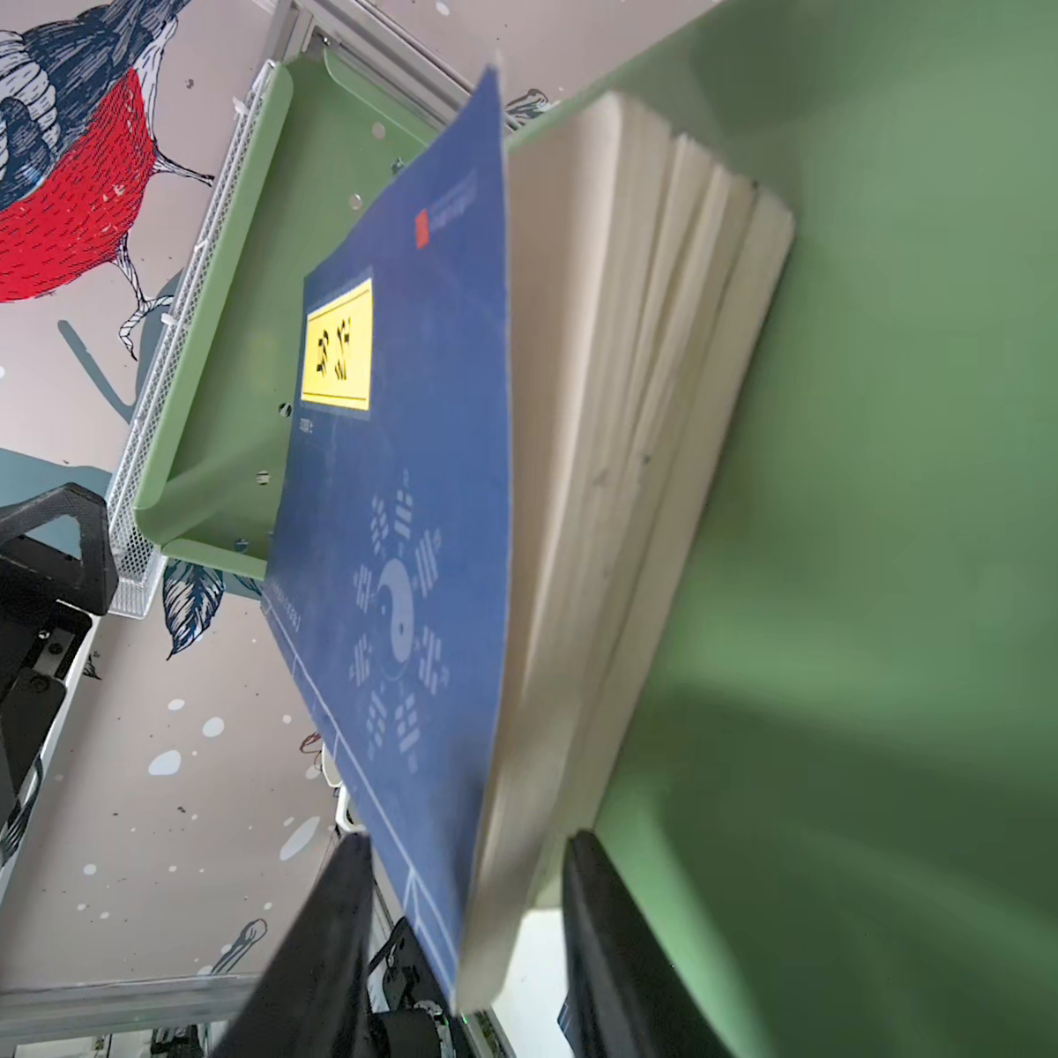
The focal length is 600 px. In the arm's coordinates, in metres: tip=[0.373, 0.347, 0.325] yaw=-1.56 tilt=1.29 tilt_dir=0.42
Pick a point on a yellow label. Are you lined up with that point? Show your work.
Yellow label: pixel (342, 324)
Going straight down, the gripper lands at: (469, 859)
Gap right in the image: about -0.027 m
Gap up in the image: about 0.133 m
Image right, in the arm's axes = (cos(yaw), sin(yaw)) = (cos(-1.56), sin(-1.56)) = (0.011, -1.000)
Image up, in the arm's axes = (-sin(yaw), cos(yaw)) = (1.000, 0.011)
Move = gap right * image right + gap up * image up = -0.027 * (0.011, -1.000) + 0.133 * (1.000, 0.011) = (0.133, 0.028) m
New position = tip + move = (0.373, 0.347) + (0.133, 0.028) = (0.506, 0.375) m
Length of the move = sqrt(0.133^2 + 0.028^2) = 0.136 m
Lined up (within 0.02 m)? 0.136 >= 0.02, so no
